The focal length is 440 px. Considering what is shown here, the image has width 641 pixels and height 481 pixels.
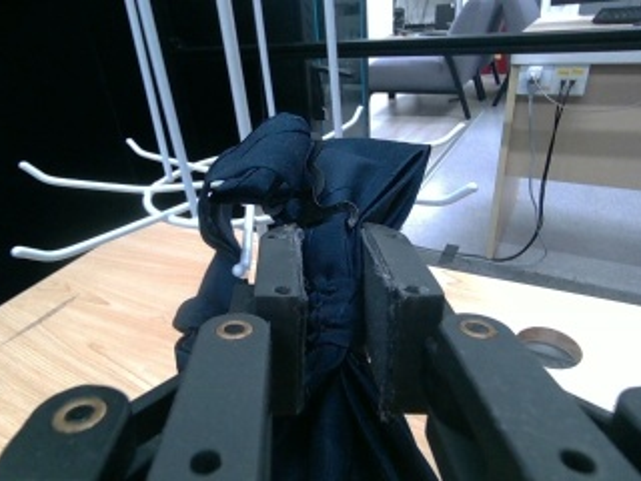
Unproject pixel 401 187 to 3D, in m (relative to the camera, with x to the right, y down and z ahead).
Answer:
(0.023, -0.015, 0.126)

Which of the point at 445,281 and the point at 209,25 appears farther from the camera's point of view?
the point at 209,25

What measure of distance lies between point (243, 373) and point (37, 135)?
50.38 inches

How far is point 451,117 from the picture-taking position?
10.285 ft

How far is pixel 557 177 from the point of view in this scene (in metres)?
1.344

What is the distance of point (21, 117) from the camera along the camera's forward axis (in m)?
1.033

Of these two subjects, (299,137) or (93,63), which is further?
(93,63)

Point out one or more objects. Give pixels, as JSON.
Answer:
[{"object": "dark blue bow tie", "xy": [323, 189]}]

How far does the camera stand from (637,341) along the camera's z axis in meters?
0.370

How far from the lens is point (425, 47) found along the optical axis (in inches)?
40.57

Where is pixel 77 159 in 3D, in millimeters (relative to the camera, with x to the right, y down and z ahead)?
(-689, -230, 1191)

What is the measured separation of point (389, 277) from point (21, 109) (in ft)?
4.121

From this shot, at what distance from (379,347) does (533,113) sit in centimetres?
139.8

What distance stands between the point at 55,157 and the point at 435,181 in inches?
67.07

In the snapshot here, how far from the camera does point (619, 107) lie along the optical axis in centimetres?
117.0

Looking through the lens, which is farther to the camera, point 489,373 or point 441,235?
point 441,235

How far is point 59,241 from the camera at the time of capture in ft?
3.875

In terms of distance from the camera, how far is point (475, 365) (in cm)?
6.4
